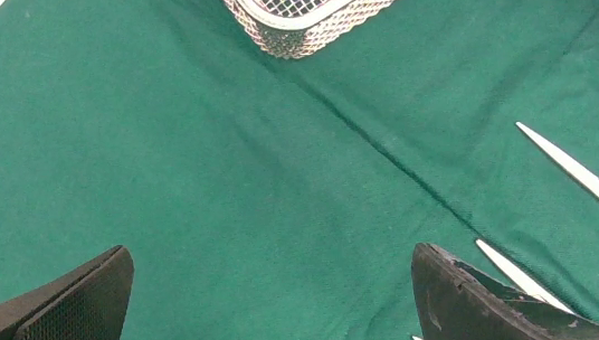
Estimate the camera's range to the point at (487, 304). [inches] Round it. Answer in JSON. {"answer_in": 4}
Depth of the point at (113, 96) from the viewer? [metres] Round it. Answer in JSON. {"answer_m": 0.30}
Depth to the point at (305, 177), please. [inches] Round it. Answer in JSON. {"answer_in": 11}
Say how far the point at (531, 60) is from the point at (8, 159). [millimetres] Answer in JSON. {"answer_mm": 330}
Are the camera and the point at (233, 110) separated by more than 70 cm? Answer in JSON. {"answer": false}
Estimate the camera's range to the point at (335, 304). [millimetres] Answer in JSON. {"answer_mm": 280}
